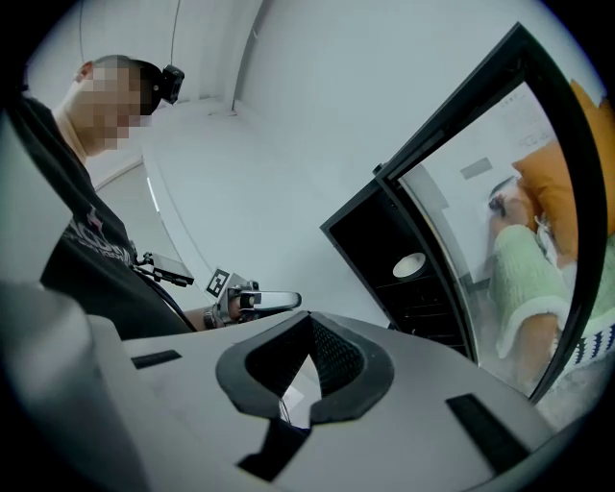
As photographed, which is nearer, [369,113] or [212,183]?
[369,113]

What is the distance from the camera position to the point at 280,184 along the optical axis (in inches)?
42.94

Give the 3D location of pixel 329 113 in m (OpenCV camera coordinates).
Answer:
(0.127, -0.869, 0.789)

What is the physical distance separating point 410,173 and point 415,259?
0.405 metres

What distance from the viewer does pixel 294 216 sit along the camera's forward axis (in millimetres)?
1040

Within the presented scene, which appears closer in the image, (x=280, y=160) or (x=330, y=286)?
(x=330, y=286)

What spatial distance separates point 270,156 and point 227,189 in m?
0.539

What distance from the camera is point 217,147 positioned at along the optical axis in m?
0.991

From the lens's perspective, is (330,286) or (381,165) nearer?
(381,165)

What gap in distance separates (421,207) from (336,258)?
2.580 ft

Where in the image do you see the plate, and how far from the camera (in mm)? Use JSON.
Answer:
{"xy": [407, 264], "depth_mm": 533}

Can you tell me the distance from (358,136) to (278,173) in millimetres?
681

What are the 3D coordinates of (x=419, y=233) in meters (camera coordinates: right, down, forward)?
(0.277, -0.021, 0.318)

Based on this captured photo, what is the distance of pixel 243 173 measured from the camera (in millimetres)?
999

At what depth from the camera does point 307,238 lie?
40.05 inches

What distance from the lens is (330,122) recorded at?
0.821 m

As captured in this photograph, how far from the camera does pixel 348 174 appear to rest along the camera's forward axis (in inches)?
37.34

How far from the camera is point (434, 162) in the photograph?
0.644 ft
